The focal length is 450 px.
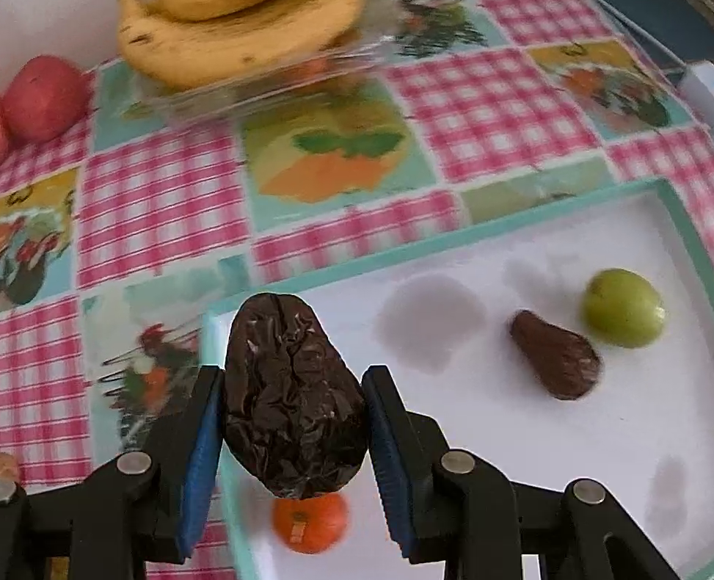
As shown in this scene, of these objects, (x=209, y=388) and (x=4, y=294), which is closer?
(x=209, y=388)

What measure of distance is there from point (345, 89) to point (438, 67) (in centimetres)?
8.2

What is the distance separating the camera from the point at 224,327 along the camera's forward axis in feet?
0.777

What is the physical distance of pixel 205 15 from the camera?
254 millimetres

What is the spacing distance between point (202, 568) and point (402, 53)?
0.383 m

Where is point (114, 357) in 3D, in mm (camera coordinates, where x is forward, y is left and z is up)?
(243, 145, -43)

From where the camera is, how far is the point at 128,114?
0.322 m

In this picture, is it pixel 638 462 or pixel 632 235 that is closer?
pixel 638 462

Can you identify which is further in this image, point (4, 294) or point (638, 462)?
point (4, 294)

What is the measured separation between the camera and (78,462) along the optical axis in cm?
21.8

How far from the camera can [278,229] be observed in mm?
262

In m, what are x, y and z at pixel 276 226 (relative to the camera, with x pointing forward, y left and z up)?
(0.262, 0.048, 0.038)

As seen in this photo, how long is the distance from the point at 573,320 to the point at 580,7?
0.327 metres

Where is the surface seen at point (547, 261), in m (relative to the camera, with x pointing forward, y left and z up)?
(0.249, -0.113, 0.015)

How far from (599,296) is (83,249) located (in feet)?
1.051

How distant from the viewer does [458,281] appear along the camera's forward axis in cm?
24.8

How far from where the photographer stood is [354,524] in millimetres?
203

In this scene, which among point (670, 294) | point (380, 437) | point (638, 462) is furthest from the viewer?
point (670, 294)

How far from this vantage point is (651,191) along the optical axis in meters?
0.244

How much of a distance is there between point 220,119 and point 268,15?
8.7cm

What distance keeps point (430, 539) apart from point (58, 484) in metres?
0.253

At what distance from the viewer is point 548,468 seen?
20.8 centimetres

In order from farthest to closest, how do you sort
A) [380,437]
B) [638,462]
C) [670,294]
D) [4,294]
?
[4,294], [670,294], [638,462], [380,437]
